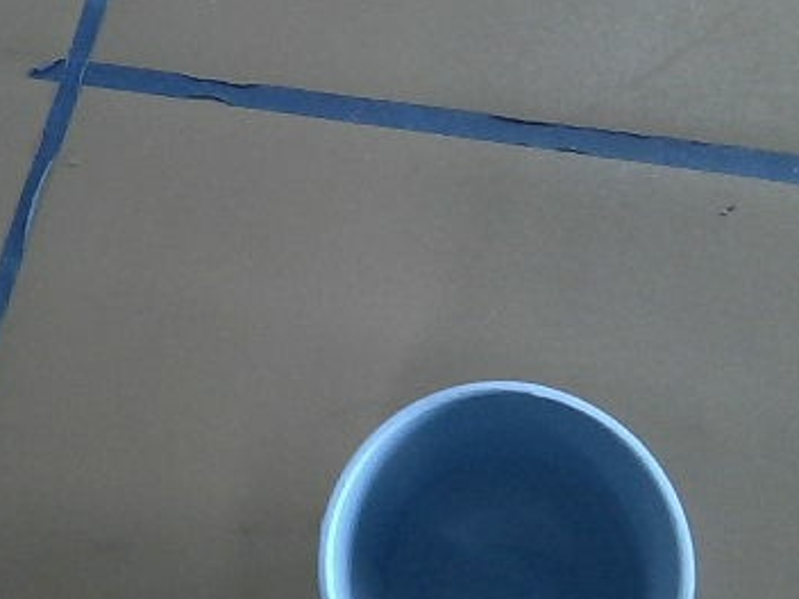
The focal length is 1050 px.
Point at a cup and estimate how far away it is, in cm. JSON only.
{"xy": [511, 554], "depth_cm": 31.4}
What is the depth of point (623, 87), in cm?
35.4
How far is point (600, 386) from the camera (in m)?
0.33
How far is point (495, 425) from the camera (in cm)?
26.1
